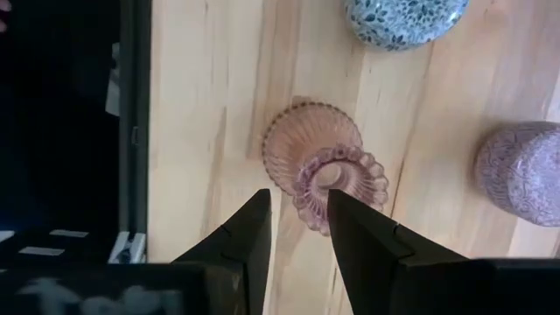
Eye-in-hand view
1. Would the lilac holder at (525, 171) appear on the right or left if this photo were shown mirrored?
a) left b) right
a
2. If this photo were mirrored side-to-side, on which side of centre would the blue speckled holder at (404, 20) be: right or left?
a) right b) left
b
